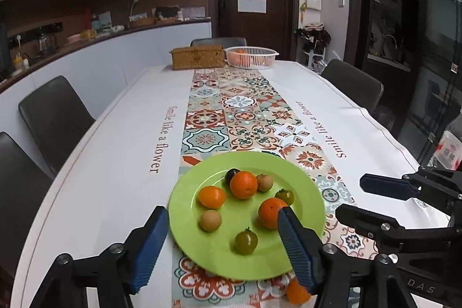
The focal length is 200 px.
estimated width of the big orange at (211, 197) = 1.4 in
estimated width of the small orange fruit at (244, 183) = 1.5 in
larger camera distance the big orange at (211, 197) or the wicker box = the wicker box
